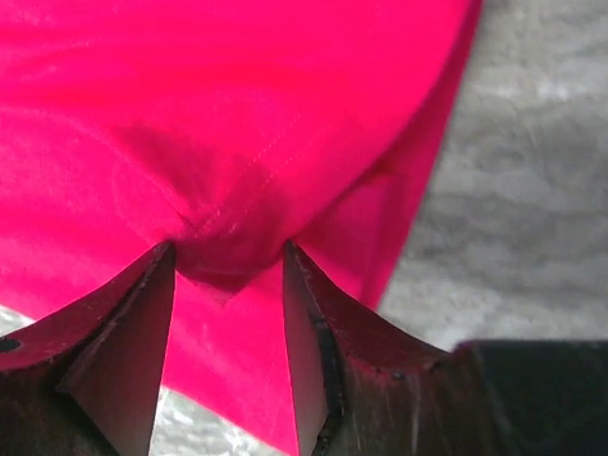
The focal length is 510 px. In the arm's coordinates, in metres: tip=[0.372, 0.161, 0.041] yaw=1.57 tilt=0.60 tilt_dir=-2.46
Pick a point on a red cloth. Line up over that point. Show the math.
Red cloth: pixel (76, 78)
Where the gripper would land: (247, 231)
Gap right in the image ~ -0.065 m
Gap up in the image ~ 0.043 m
Image right, in the arm's axes = (cos(yaw), sin(yaw)) = (cos(1.57), sin(1.57)) = (0.001, 1.000)
Image up, in the arm's axes = (-sin(yaw), cos(yaw)) = (-1.000, 0.001)
Move = gap right * image right + gap up * image up = -0.065 * (0.001, 1.000) + 0.043 * (-1.000, 0.001) = (-0.043, -0.065) m
New position = tip + move = (0.372, 0.161) + (-0.043, -0.065) = (0.329, 0.096) m
Length of the move = sqrt((-0.043)**2 + (-0.065)**2) = 0.078 m
Already lined up (within 0.02 m)? 0.078 >= 0.02, so no
